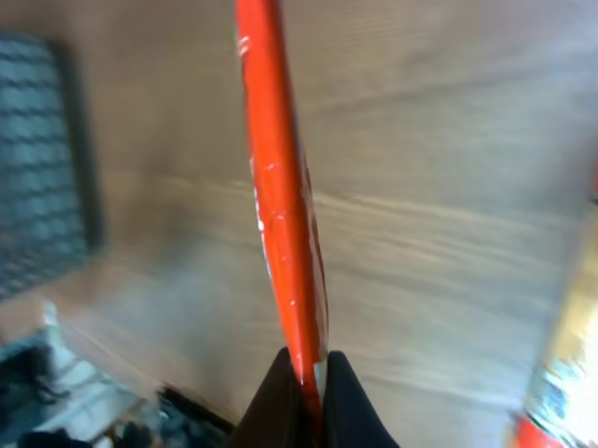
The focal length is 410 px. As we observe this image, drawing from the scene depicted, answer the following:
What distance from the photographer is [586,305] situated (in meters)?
0.257

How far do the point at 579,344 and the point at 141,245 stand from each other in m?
0.568

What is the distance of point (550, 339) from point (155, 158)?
0.495 m

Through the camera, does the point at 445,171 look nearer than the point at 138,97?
Yes

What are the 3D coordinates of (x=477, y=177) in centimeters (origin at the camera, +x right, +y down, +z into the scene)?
(13.9, -3.6, 30.7)

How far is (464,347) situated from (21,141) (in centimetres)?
58.9

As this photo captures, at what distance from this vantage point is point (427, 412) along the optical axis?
388 millimetres

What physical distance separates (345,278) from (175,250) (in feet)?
0.915

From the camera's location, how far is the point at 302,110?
0.391m

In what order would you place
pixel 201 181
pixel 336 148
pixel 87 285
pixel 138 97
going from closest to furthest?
pixel 336 148, pixel 201 181, pixel 138 97, pixel 87 285

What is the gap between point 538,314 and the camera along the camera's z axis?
30.4cm

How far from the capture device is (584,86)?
25.3 centimetres

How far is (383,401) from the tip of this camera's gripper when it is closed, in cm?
36.6

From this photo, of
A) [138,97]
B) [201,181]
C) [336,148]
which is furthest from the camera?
[138,97]

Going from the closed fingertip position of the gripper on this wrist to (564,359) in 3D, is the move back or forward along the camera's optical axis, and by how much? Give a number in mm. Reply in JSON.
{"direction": "forward", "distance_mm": 179}

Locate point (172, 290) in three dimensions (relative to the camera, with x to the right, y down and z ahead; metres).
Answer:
(-0.186, 0.098, 0.606)

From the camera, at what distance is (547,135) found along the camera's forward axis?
0.272 metres

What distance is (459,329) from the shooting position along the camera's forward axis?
347 millimetres

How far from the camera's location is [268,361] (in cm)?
51.4

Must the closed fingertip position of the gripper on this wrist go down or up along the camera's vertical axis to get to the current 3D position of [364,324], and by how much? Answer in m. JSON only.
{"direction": "down", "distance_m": 0.067}

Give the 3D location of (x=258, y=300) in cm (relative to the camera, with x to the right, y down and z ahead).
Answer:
(-4.9, 9.3, 49.6)

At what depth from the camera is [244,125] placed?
17.26 inches

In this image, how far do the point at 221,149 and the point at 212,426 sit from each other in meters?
0.408

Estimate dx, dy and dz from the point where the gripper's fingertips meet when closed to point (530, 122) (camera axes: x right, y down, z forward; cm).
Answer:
(15.9, -10.6, 18.2)

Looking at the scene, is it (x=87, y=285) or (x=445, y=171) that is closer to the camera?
(x=445, y=171)

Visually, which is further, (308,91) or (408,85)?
(308,91)

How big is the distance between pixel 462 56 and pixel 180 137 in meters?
0.348
